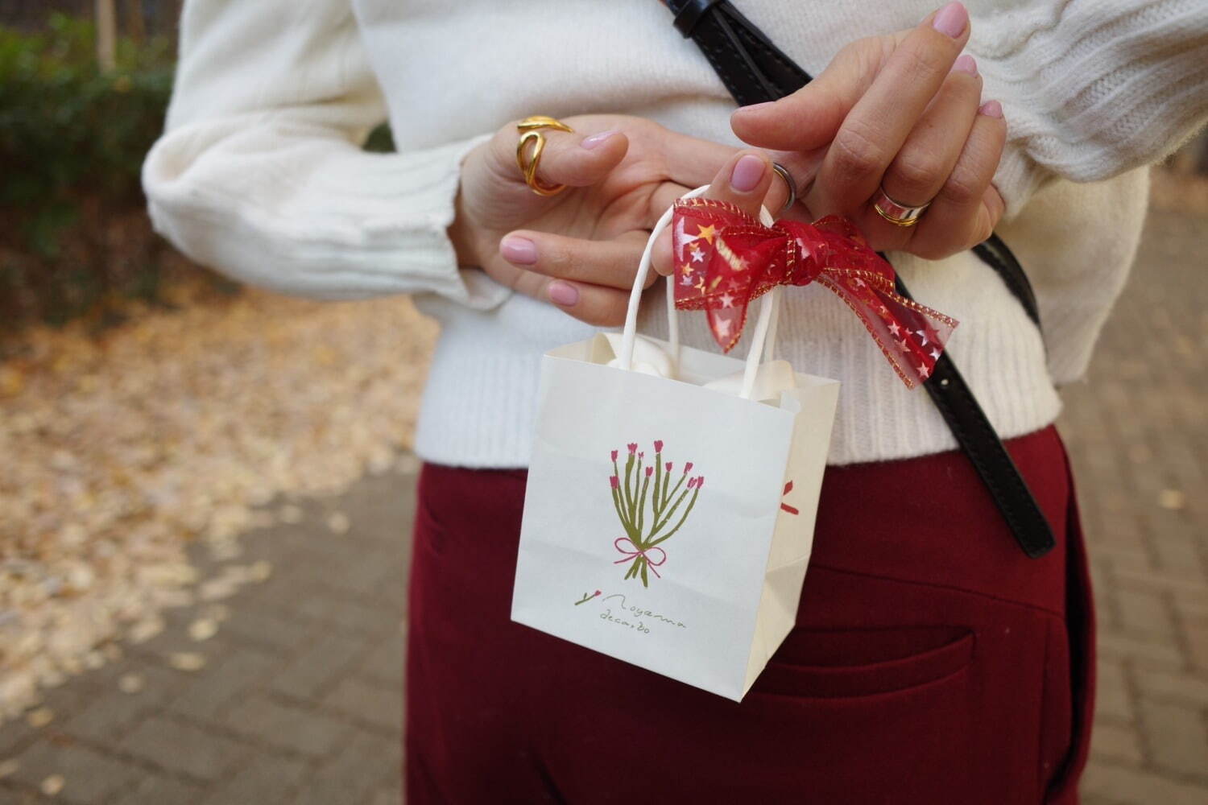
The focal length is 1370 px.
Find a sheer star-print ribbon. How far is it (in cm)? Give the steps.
Position in the image: (796, 258)
Edge pixels: (673, 237), (951, 331)
Span in the image = sqrt((951 - 673)^2 + (331 - 237)^2) = 293 px
True span: about 9.2 cm
Depth = focal length * true span / span in the image = 1370 * 9.2 / 293 = 43.0 cm
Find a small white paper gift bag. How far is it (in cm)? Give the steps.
Position in the image: (672, 500)
Edge pixels: (657, 670), (668, 214)
Span in the image = sqrt((668 - 657)^2 + (670 - 214)^2) = 456 px
True span: about 14.4 cm
Depth = focal length * true span / span in the image = 1370 * 14.4 / 456 = 43.3 cm
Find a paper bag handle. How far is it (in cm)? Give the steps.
Position in the image: (673, 323)
Edge pixels: (637, 277), (772, 349)
Span in the image = sqrt((772 - 637)^2 + (349 - 277)^2) = 153 px
True span: about 4.9 cm
Depth = focal length * true span / span in the image = 1370 * 4.9 / 153 = 43.9 cm
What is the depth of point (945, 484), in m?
0.490
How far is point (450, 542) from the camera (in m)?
0.555
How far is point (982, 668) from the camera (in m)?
0.502
